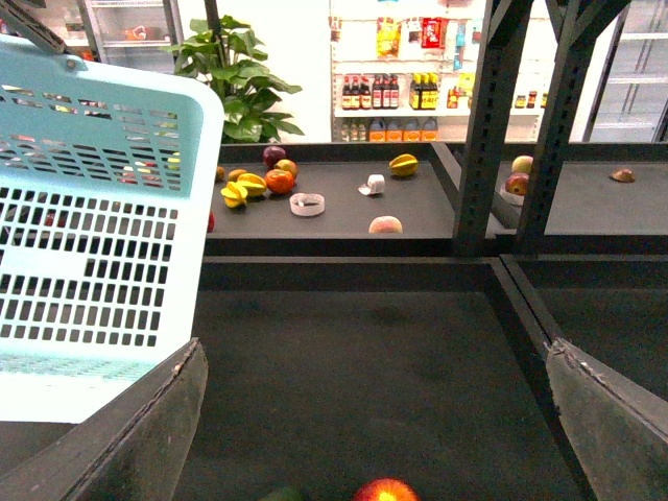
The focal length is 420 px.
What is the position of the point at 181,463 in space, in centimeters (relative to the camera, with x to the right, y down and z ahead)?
(-3.2, 4.3, 8.5)

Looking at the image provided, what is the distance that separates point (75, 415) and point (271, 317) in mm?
554

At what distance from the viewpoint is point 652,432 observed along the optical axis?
0.07m

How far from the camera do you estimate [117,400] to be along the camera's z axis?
0.237 feet

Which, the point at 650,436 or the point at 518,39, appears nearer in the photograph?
the point at 650,436

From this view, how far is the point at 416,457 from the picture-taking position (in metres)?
0.56

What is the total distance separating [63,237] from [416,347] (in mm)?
566

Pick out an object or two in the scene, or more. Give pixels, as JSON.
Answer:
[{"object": "apple", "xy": [383, 491]}, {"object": "back shelf", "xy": [346, 214]}]

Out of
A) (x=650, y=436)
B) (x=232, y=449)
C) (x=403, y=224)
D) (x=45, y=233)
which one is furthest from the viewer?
(x=403, y=224)

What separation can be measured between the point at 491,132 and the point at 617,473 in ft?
2.48

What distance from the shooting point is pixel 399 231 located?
1.08m

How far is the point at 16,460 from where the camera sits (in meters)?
0.53

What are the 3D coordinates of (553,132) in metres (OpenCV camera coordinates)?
(0.406, -0.229, 0.765)

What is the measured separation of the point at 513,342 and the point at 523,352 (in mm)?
40

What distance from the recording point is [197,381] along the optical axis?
94 millimetres

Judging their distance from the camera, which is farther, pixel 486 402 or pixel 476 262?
pixel 476 262

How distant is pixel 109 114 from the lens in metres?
0.38

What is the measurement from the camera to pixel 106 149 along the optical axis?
0.44 metres
